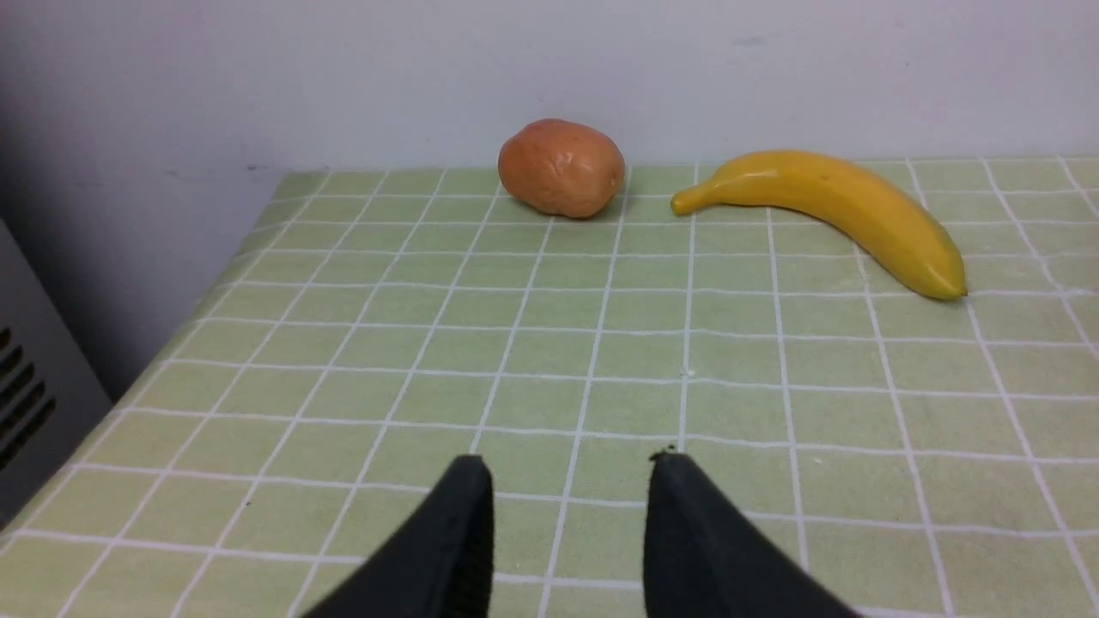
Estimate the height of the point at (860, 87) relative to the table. 53 mm
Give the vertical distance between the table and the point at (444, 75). 72 mm
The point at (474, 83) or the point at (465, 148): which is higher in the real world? the point at (474, 83)
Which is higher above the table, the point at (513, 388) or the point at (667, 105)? the point at (667, 105)
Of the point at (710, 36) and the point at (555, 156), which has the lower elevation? the point at (555, 156)
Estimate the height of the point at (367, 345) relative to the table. 0 mm
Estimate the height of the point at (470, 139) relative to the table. 22 mm
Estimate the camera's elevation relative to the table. 254 mm
